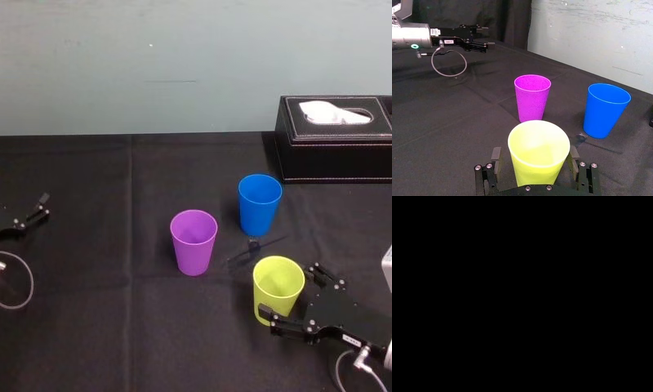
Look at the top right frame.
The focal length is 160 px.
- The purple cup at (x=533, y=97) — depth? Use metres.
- 0.260 metres
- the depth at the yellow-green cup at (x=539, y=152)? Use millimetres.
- 207 millimetres
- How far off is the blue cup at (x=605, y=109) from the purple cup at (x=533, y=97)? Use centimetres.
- 11.1 centimetres
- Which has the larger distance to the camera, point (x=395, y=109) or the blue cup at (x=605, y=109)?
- Point (x=395, y=109)
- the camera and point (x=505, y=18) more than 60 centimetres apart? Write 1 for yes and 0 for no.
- 1
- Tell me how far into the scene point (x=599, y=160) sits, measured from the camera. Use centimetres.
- 24.5 centimetres
